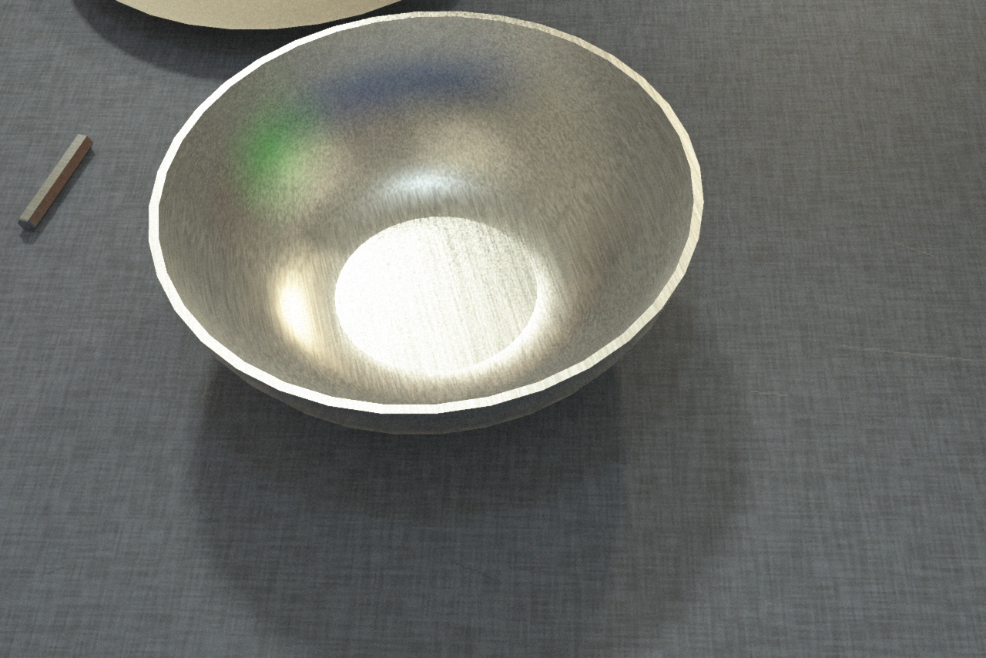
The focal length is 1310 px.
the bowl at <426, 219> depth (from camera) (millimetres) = 470
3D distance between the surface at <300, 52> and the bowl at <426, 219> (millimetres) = 73
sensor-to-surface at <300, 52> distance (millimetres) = 454
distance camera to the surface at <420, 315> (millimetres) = 443
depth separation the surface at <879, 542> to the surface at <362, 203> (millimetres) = 83
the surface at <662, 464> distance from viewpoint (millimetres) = 408
